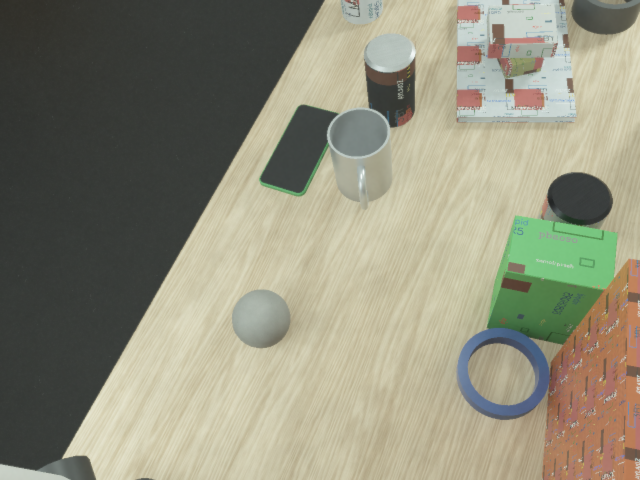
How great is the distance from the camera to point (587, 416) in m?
0.482

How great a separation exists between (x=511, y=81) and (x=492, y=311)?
0.372 m

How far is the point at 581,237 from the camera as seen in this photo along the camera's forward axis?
566mm

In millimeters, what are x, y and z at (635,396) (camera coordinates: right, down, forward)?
(207, 103, 392)

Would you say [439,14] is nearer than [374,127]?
No

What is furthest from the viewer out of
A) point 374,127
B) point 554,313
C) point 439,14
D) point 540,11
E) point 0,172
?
point 0,172

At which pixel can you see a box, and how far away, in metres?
(550, 277), 0.552 metres

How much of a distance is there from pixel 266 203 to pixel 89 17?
1678 mm

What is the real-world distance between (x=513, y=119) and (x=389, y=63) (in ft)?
0.672

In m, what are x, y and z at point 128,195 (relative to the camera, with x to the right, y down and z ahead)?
(-0.562, -0.130, 1.754)

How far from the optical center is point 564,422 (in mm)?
561

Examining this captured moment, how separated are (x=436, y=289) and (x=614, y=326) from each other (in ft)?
0.993

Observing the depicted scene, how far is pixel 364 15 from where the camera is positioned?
0.935 m

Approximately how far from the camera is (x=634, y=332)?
1.346ft

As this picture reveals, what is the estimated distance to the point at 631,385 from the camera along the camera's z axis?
1.296 ft

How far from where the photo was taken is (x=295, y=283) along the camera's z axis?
30.22 inches

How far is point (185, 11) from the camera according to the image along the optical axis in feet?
6.825

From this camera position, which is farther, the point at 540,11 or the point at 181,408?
the point at 540,11

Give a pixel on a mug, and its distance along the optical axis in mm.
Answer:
[359,141], 811 mm
